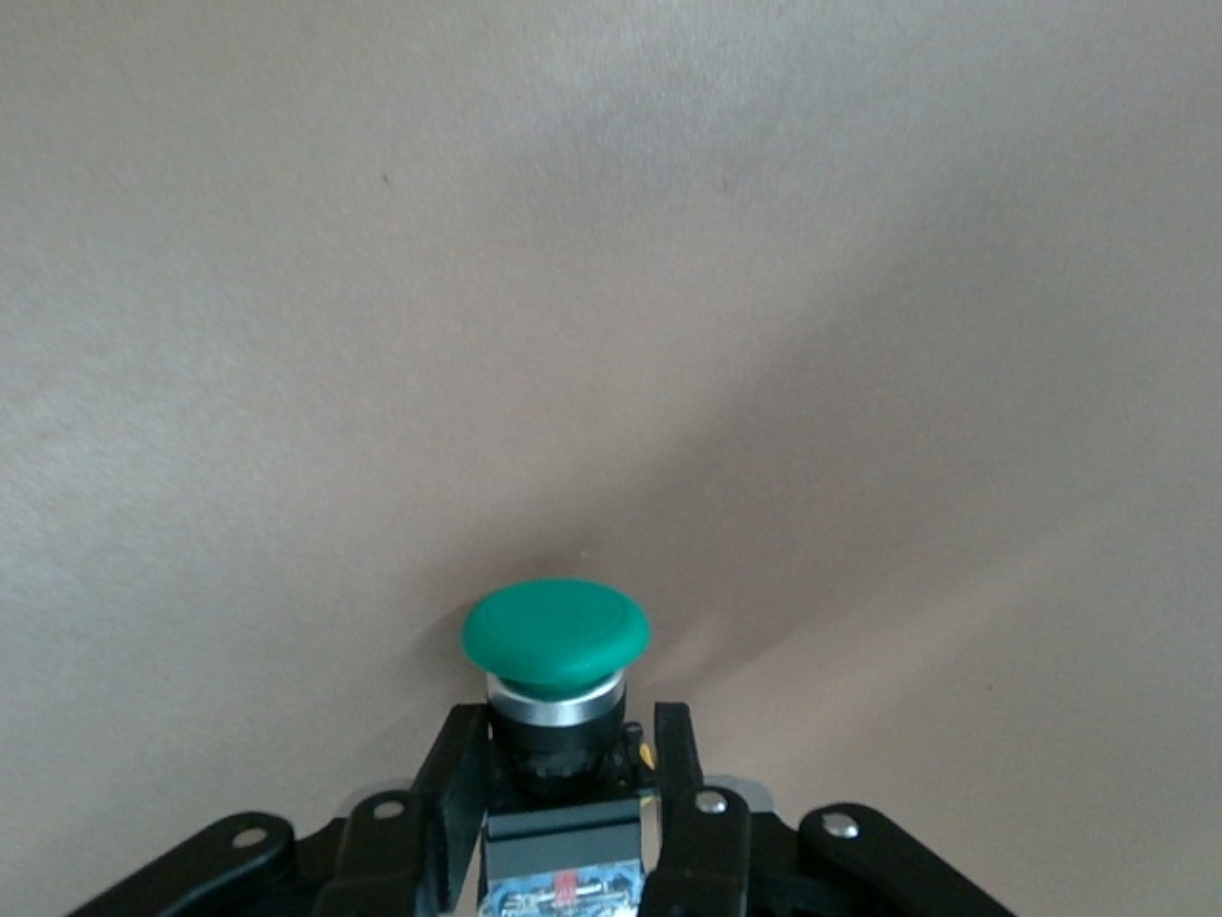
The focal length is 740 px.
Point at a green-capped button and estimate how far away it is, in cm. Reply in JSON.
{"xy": [545, 635], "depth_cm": 14.5}
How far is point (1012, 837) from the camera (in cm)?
22.0
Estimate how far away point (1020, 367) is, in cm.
19.0
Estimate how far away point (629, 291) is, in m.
0.17
